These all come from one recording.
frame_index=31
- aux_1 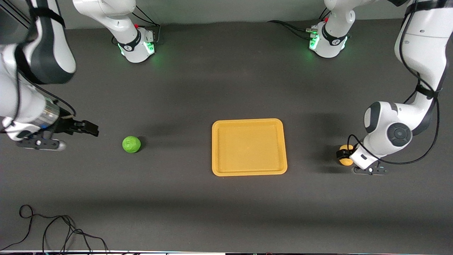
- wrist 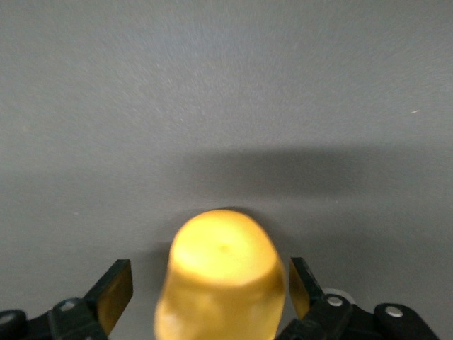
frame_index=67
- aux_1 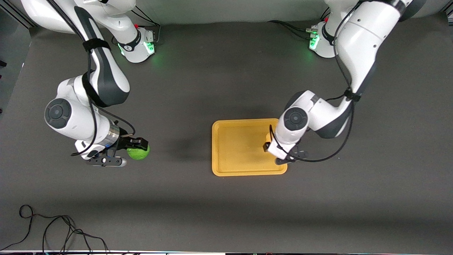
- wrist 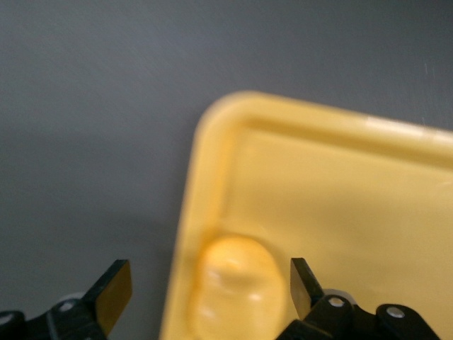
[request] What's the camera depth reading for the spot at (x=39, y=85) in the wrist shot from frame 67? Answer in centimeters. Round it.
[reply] Depth: 22 centimetres.
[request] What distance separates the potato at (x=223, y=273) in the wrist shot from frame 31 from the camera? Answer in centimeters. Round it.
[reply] The depth is 14 centimetres.
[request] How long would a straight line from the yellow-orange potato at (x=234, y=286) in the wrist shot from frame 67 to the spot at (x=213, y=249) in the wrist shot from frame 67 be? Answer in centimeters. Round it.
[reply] I'd say 3 centimetres.
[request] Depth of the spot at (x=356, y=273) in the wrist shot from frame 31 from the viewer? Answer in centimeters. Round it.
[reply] Looks like 17 centimetres.
